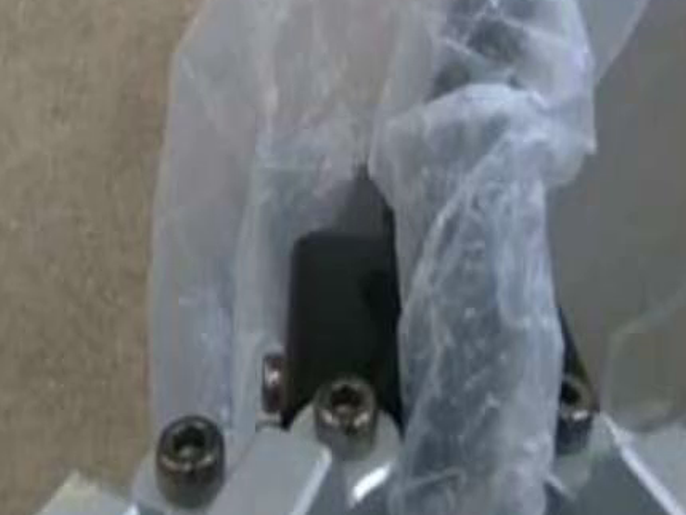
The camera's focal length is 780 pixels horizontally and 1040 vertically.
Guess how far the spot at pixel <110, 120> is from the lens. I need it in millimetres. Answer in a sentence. From the lens, the spot at pixel <110, 120> is about 422 millimetres away.
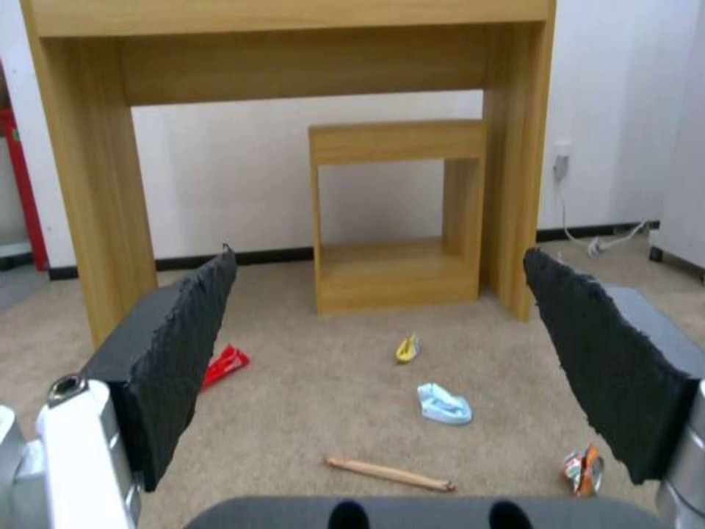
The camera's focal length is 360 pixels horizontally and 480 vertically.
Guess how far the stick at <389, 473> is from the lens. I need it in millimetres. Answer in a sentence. From the lens, the stick at <389, 473> is about 680 millimetres away.
